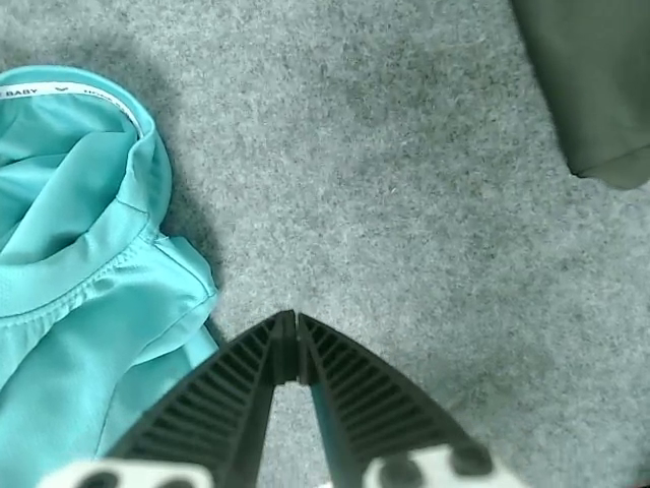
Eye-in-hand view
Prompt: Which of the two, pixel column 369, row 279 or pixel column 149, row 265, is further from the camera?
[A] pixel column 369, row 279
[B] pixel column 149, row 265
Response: [A] pixel column 369, row 279

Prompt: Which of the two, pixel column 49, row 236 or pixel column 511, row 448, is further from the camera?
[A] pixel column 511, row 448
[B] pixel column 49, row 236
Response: [A] pixel column 511, row 448

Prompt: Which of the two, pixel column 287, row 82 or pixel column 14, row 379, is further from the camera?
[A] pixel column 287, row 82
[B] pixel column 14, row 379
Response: [A] pixel column 287, row 82

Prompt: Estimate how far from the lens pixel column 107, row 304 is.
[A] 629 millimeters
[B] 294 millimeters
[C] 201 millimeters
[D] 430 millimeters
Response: [C] 201 millimeters

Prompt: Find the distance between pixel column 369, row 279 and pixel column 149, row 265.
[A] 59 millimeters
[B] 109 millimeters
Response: [B] 109 millimeters

